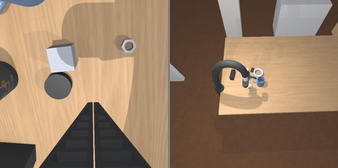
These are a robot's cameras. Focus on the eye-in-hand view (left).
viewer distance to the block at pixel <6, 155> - 29 centimeters.
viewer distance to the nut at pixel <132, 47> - 24 centimeters.
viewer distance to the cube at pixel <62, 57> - 22 centimeters.
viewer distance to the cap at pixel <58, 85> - 26 centimeters.
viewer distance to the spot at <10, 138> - 32 centimeters.
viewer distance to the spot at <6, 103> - 29 centimeters.
